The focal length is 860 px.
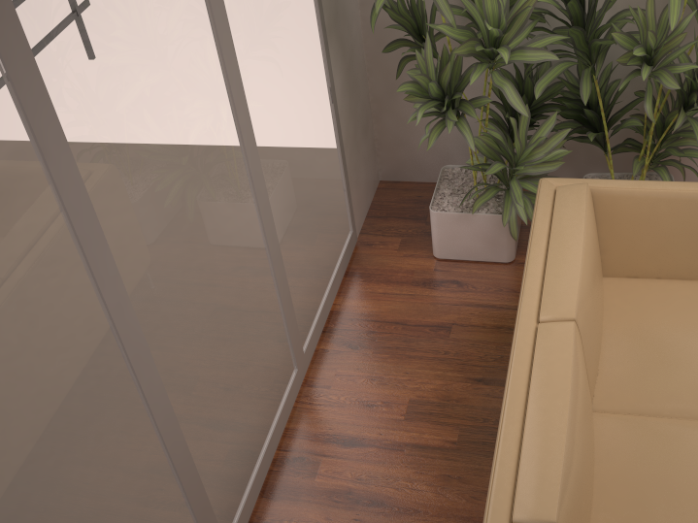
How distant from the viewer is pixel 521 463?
2.46 meters

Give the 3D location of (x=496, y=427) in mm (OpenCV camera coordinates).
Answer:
(620, 700, 3597)

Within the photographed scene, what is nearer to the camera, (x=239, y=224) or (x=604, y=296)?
(x=239, y=224)

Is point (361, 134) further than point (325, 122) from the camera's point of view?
Yes

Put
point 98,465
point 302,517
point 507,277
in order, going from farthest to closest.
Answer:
point 507,277, point 302,517, point 98,465

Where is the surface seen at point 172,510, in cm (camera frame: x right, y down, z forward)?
(-57, 80, 271)

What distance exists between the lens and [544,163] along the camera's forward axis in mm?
3937

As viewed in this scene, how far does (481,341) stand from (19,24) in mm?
2666

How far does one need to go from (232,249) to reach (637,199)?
5.31 ft

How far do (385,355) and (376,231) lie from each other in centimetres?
97

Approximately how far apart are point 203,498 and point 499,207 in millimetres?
2153

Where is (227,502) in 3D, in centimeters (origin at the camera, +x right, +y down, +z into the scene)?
(-45, 90, 315)

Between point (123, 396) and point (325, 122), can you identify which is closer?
point (123, 396)

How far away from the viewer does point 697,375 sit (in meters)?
3.14

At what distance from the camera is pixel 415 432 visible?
11.9 ft

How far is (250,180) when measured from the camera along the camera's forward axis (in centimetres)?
319

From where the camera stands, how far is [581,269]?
10.0 ft

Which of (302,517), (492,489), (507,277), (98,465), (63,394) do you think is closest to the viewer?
(63,394)

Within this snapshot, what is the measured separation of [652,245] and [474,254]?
107cm

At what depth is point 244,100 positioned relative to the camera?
121 inches

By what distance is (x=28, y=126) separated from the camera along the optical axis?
1922 millimetres

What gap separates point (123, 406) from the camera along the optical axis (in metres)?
2.39

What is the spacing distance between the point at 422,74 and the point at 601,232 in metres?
1.01
